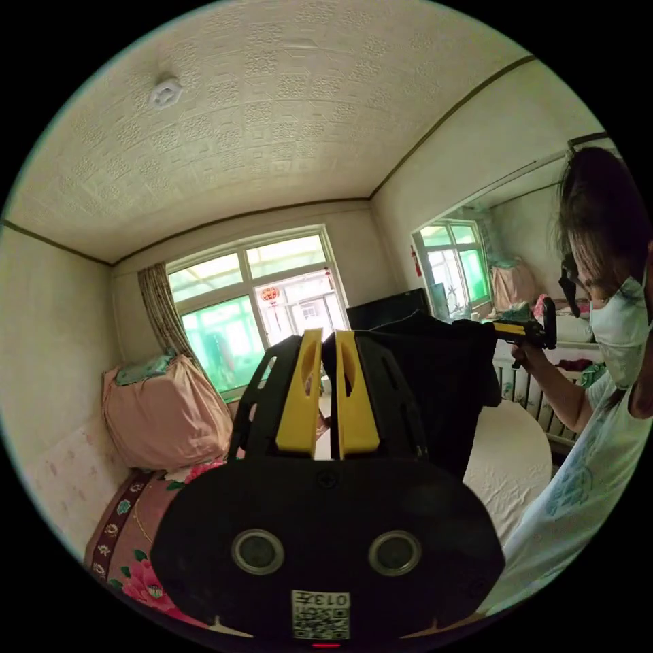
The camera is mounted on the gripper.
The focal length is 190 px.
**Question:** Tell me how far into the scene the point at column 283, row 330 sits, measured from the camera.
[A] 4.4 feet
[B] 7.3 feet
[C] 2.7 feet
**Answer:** B

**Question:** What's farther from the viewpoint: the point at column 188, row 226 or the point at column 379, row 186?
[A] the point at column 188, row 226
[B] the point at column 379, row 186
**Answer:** B

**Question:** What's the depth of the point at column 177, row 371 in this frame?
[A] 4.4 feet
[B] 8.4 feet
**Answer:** A

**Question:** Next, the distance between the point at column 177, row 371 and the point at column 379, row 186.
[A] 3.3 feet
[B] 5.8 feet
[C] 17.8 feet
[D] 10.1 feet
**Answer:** D

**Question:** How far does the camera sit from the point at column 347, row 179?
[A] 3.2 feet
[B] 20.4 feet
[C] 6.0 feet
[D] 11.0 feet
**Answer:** C

